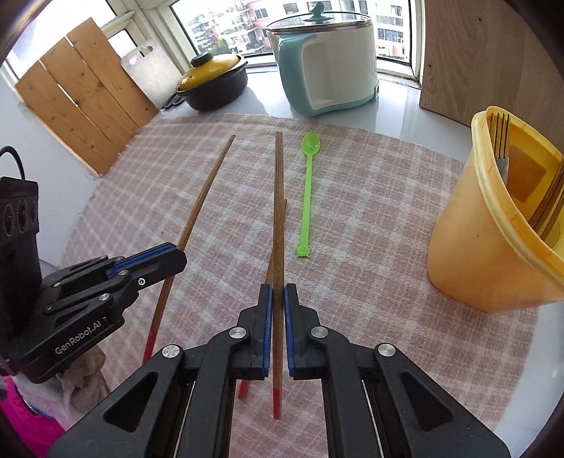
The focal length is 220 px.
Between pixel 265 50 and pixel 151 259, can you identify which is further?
pixel 265 50

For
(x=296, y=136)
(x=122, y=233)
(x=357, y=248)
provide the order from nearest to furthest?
1. (x=357, y=248)
2. (x=296, y=136)
3. (x=122, y=233)

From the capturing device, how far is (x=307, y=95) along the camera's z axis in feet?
0.79

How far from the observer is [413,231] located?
0.19 metres

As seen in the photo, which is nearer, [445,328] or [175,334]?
[445,328]

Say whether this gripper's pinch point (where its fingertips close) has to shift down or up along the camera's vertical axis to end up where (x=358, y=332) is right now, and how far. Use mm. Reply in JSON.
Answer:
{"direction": "down", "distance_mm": 52}

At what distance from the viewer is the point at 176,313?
0.23m

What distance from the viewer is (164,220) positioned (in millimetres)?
294

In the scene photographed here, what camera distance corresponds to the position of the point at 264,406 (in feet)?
0.53

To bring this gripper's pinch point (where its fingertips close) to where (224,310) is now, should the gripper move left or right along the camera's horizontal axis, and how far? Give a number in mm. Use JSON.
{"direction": "left", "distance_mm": 57}

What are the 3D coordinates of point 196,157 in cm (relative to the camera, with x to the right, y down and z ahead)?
(-13.8, -13.1, 33.5)

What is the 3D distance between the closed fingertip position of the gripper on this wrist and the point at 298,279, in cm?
8.1

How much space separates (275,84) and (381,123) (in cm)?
25.3

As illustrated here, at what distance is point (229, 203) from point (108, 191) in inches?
15.07

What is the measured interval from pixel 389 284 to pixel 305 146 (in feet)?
0.65

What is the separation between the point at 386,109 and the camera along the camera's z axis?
27.9cm

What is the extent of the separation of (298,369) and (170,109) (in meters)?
0.68

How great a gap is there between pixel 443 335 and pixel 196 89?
530 mm

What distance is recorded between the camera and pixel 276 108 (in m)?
0.34

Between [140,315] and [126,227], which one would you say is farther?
[126,227]

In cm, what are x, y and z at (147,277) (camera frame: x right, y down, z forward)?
(-8.4, 2.7, 12.0)

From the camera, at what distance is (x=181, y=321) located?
22.1 cm

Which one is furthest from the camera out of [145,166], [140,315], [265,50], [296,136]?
[265,50]

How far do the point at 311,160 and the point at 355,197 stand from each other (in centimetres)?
7.3

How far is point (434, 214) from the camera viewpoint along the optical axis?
0.19m

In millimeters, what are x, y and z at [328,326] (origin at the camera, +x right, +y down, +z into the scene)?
(46, 84, 182)

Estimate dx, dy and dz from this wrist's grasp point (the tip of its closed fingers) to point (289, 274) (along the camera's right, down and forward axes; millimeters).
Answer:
(10, 4, 83)
